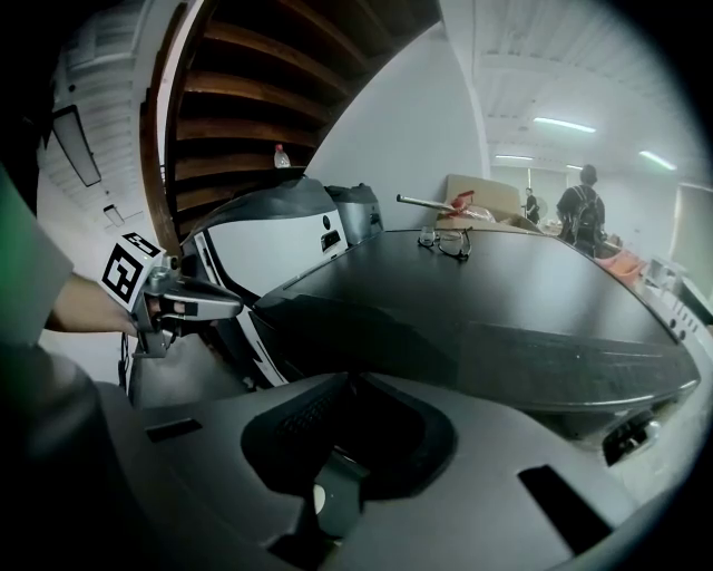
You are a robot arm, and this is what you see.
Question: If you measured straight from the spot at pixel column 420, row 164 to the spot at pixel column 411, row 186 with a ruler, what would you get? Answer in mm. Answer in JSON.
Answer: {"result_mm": 195}

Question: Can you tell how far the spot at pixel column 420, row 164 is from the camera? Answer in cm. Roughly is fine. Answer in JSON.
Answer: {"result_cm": 111}

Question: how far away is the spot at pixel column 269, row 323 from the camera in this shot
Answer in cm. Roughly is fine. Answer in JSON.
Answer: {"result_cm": 18}

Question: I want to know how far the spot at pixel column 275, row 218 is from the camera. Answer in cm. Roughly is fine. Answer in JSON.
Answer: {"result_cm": 41}

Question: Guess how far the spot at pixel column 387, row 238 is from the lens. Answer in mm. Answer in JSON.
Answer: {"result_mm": 488}

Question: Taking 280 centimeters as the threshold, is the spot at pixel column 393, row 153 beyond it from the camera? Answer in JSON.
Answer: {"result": false}

